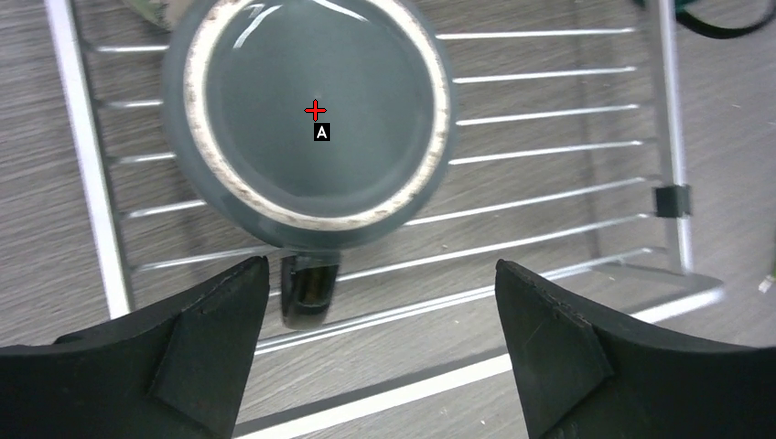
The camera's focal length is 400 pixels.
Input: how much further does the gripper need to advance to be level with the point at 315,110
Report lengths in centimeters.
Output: 0.9 cm
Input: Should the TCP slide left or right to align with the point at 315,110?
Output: Left
